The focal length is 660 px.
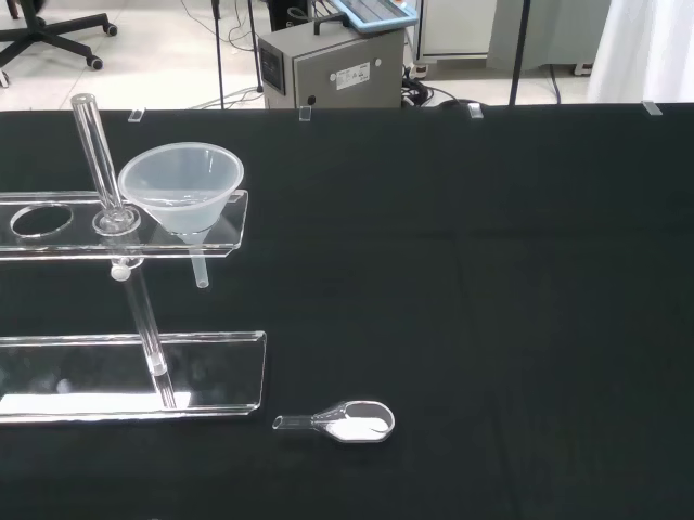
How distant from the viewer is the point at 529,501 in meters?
0.540

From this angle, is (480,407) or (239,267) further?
(239,267)

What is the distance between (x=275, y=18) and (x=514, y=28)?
2.493 feet

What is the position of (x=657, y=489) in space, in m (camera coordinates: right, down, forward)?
(0.253, 0.188, 0.550)

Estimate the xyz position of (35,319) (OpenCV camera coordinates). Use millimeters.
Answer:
(-326, 60, 692)

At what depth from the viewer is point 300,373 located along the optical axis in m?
0.638

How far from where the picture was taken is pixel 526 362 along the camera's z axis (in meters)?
0.654

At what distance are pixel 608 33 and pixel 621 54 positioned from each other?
0.058m

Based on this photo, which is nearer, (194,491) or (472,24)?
(194,491)

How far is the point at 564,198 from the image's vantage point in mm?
872

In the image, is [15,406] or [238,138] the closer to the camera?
[15,406]

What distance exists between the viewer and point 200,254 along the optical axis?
49.4 centimetres

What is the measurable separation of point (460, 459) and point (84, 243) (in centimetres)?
35.3

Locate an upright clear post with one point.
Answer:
[95, 152]

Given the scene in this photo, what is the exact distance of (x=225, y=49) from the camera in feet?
8.470

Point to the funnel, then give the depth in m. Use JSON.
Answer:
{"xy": [181, 186], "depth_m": 0.527}

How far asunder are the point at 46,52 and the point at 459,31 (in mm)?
1546

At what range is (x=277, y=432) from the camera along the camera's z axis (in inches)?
23.09

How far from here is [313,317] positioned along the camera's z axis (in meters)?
0.696
